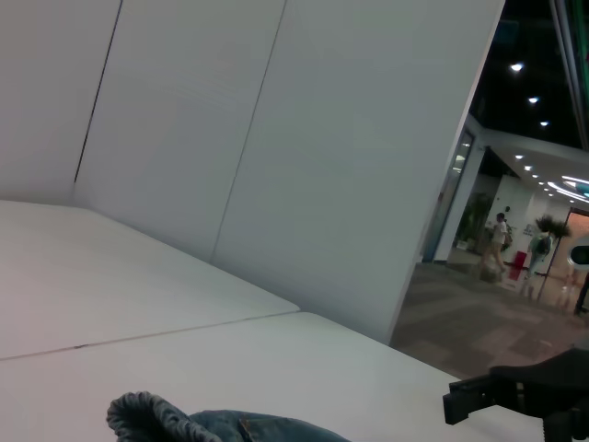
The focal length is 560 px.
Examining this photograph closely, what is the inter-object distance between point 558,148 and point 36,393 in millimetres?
5493

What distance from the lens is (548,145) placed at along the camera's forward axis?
5.19 meters

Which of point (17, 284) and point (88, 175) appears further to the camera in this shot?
point (88, 175)

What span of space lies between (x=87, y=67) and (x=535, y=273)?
4.60m

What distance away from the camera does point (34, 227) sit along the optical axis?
0.94 metres

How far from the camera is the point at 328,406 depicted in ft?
1.89

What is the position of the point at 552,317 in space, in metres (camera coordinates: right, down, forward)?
(2.274, 0.806, 4.875)

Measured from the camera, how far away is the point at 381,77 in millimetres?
927

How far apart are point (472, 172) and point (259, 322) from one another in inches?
185.27

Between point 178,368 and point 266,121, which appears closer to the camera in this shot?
point 178,368

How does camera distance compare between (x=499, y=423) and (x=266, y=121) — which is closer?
(x=499, y=423)

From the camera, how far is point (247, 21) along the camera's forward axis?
3.444ft

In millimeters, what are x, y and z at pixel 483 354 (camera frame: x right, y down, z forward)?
(1122, 755, 3249)

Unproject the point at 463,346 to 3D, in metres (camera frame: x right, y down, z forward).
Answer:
(1.018, 0.716, 3.284)

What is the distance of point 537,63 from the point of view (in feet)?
15.68

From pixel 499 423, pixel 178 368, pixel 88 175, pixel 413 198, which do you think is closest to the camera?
pixel 178 368

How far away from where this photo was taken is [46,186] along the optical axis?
1.16 meters

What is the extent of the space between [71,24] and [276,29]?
1.322 feet

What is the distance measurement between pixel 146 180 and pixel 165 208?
0.253 ft

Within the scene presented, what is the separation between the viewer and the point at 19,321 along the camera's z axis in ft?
1.82

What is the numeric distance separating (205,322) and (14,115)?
0.61 meters

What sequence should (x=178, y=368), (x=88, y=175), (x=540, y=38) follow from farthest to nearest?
(x=540, y=38), (x=88, y=175), (x=178, y=368)

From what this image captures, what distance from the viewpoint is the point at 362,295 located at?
0.94 meters
